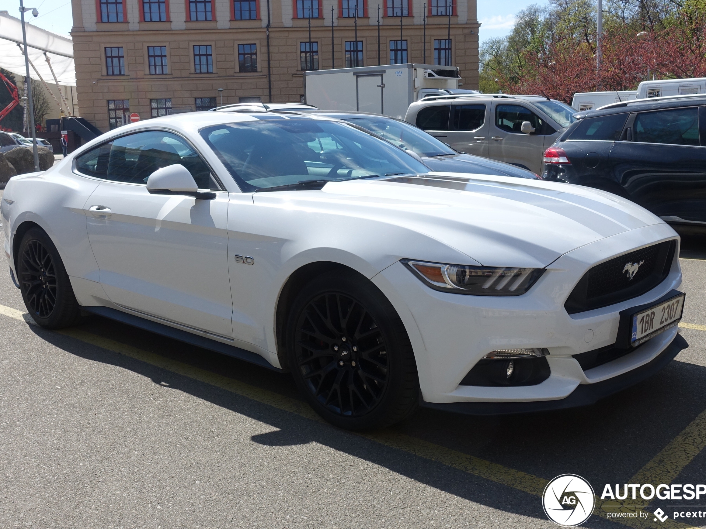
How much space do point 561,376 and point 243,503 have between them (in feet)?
4.42

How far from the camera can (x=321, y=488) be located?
2822 mm

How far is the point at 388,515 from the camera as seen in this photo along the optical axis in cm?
261

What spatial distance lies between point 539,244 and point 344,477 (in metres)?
1.23

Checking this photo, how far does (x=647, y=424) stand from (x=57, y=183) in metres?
3.90

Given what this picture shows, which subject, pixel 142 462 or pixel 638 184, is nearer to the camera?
pixel 142 462

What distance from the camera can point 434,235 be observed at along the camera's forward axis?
9.66 feet

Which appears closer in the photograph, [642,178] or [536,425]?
[536,425]

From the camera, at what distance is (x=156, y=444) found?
10.7 ft

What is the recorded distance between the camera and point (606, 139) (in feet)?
25.7

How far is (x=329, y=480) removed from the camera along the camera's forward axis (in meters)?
2.89

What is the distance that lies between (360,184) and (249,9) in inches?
2015

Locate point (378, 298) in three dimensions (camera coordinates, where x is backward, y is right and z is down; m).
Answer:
(-3.01, 0.11, 0.14)

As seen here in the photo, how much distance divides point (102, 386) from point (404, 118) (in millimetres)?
12694

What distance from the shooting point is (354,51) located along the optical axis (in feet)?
170

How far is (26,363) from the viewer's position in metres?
4.46

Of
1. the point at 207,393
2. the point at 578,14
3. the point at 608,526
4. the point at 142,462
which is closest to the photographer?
the point at 608,526

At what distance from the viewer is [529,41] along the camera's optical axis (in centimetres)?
7312

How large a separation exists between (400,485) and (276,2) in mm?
52261

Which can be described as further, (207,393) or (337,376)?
(207,393)

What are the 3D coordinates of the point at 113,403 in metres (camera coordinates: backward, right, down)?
(-3.78, -1.26, 0.73)

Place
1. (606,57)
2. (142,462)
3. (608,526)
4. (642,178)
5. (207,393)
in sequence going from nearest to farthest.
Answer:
(608,526) < (142,462) < (207,393) < (642,178) < (606,57)

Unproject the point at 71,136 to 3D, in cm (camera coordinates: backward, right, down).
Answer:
(-5231, -2052, -935)
